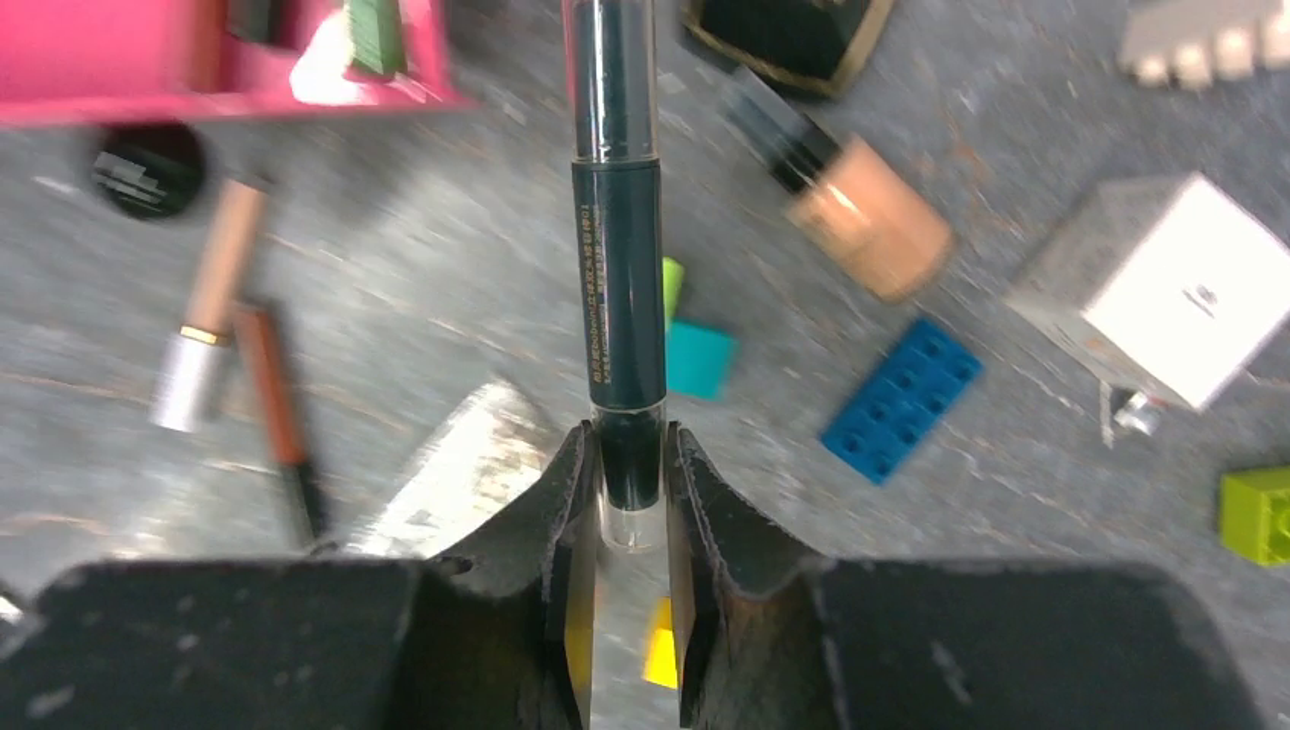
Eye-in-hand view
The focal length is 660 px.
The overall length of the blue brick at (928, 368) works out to 63 mm.
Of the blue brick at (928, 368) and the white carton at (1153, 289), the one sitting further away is the blue brick.
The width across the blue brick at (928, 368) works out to 32 mm.
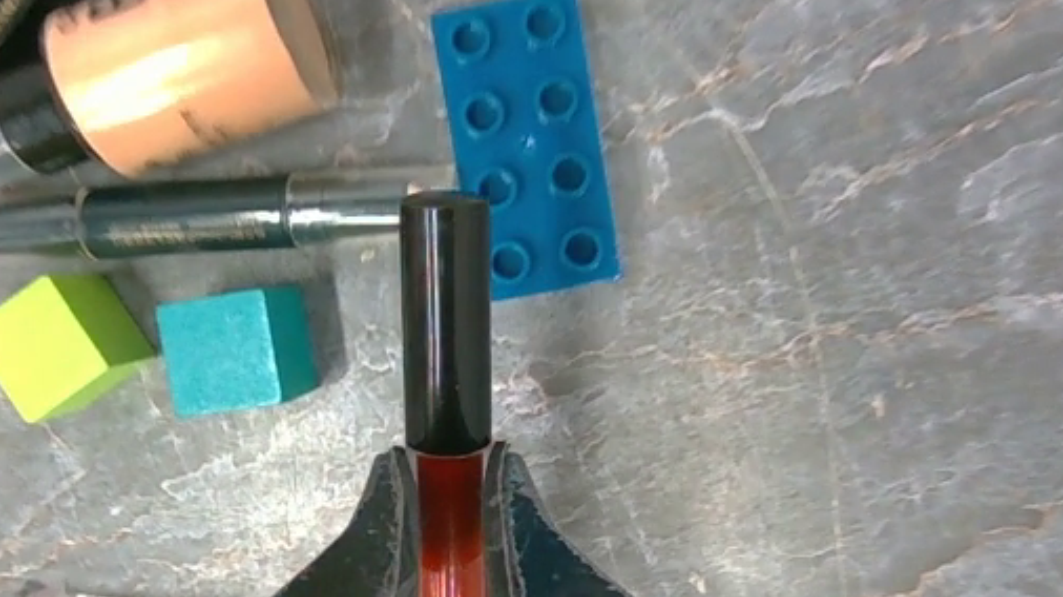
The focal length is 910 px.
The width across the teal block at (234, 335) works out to 32 mm.
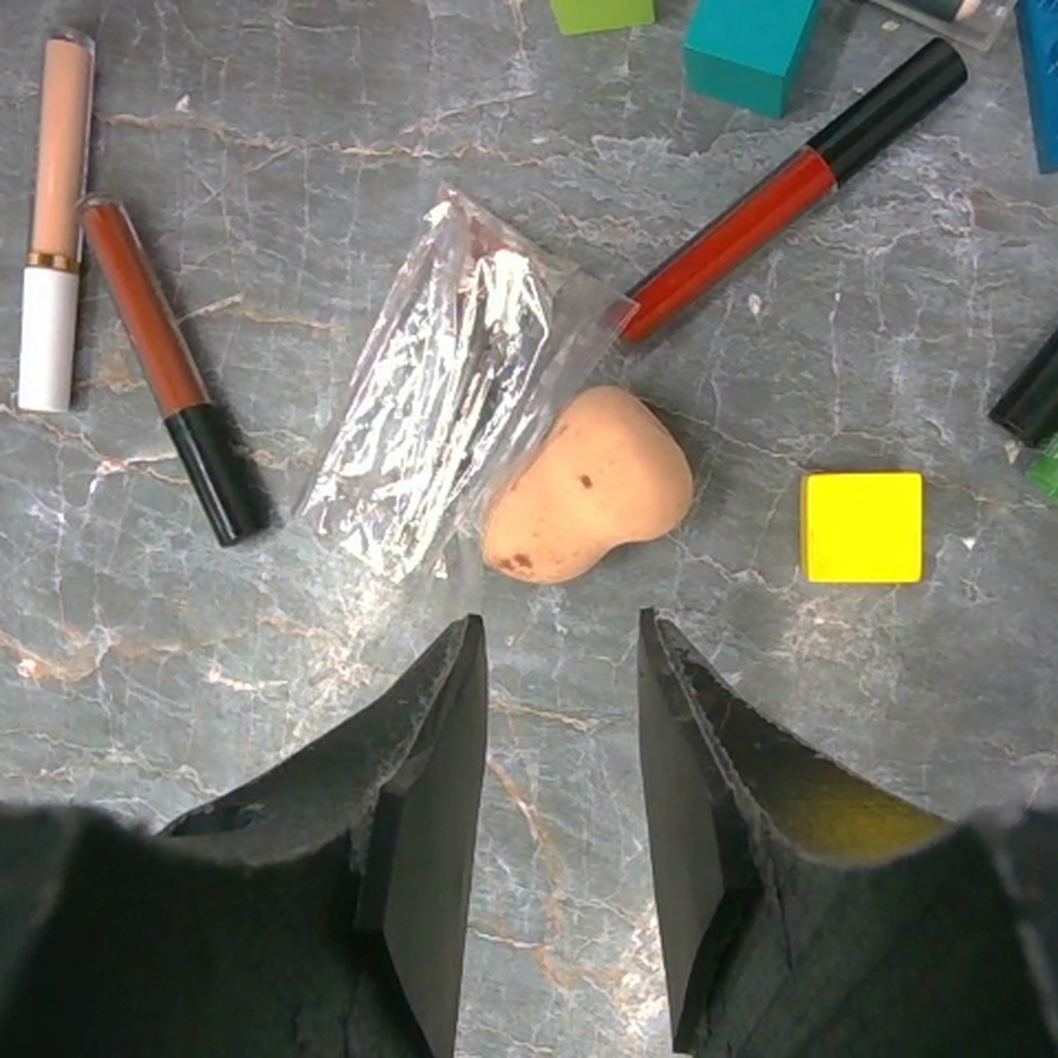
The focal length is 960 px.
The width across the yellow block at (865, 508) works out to 26 mm.
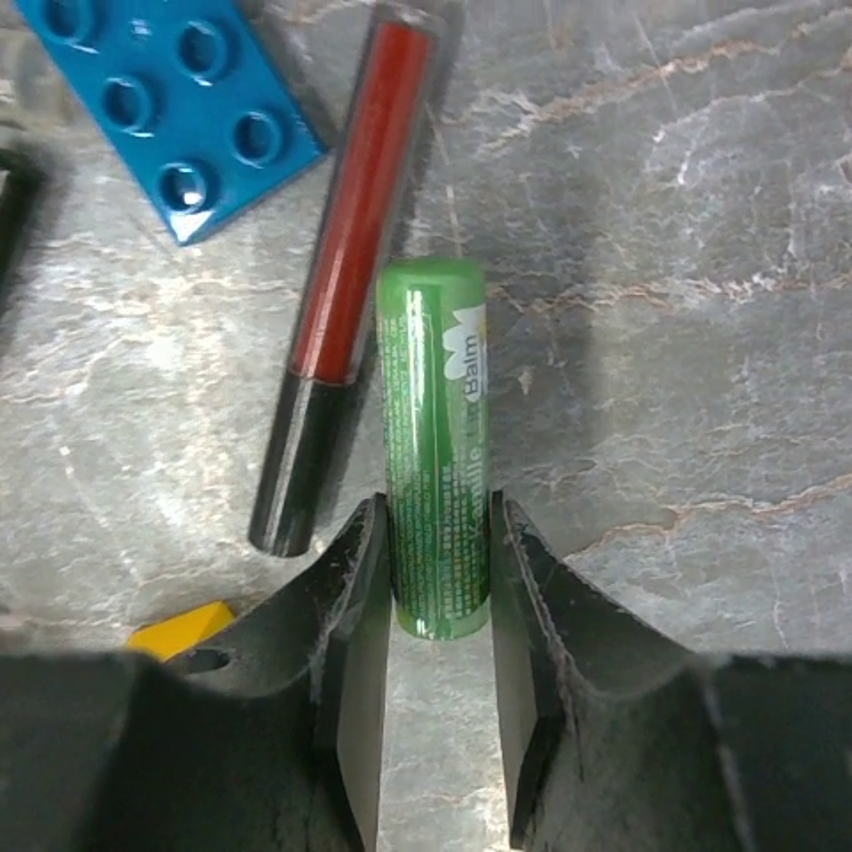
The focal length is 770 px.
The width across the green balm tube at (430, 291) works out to 17 mm.
